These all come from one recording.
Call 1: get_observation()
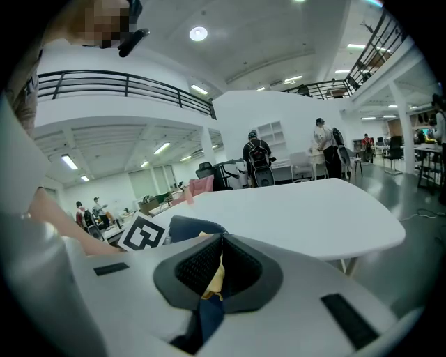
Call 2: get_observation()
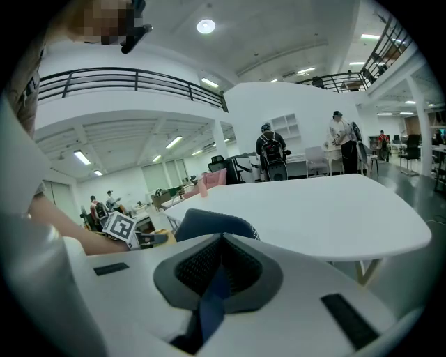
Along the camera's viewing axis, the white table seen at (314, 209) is 0.28 m out.
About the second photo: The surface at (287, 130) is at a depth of 2.51 m.
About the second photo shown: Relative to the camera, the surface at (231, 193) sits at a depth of 0.71 m.
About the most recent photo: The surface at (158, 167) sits 5.09 m from the camera.
